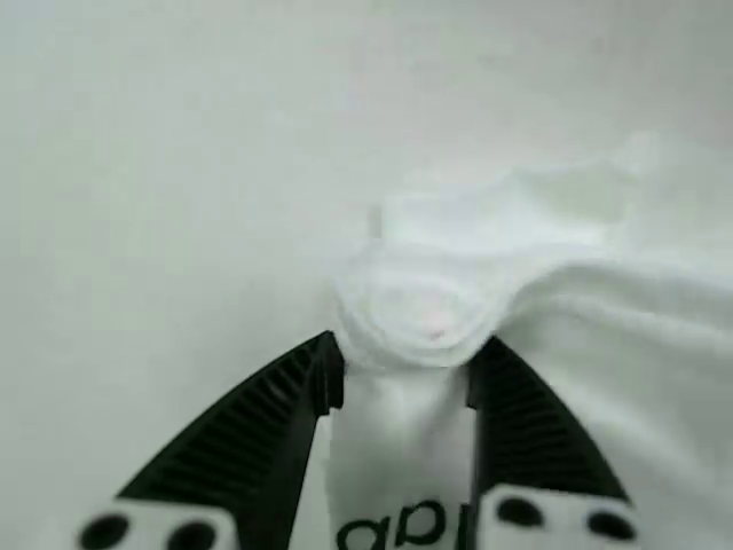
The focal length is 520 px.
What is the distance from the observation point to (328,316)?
0.160 m

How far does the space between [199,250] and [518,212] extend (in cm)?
9.9

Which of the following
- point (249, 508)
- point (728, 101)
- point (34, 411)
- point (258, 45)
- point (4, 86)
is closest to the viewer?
point (249, 508)

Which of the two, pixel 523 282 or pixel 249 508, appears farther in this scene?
pixel 523 282

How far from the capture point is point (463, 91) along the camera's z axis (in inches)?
5.23

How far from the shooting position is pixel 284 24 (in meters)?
0.142

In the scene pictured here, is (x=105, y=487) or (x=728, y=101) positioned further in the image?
(x=105, y=487)

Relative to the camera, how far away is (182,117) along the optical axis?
15.7 cm

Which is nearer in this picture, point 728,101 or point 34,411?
point 728,101

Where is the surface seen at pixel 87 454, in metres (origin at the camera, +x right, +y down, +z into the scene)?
(-0.109, 0.069, 0.202)

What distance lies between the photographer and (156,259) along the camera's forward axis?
0.568 ft

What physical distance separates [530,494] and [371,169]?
9.4cm

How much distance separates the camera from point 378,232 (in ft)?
0.480

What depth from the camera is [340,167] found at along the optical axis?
0.483 ft

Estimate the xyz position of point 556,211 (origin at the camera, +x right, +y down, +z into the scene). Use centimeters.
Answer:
(4.8, -1.6, 13.2)

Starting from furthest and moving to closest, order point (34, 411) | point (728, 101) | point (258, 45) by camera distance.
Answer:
point (34, 411)
point (258, 45)
point (728, 101)

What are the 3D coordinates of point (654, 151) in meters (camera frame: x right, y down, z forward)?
(0.069, -0.030, 0.124)

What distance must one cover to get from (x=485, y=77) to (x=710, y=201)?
0.062 m

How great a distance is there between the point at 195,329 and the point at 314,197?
64 mm

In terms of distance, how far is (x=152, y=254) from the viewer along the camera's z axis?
0.173 meters

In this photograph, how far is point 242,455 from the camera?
92 millimetres

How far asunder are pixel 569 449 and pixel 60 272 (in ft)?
0.581
